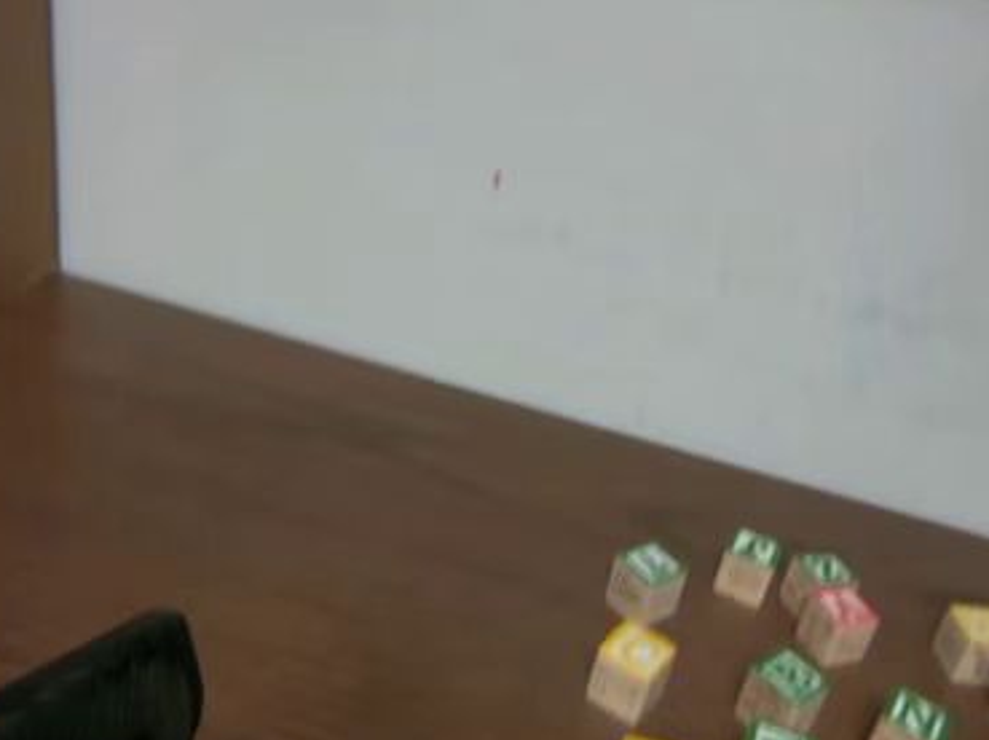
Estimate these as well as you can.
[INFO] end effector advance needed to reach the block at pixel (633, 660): 9.3 in
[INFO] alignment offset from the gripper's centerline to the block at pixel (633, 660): Right: 0.4 in, down: 9.5 in
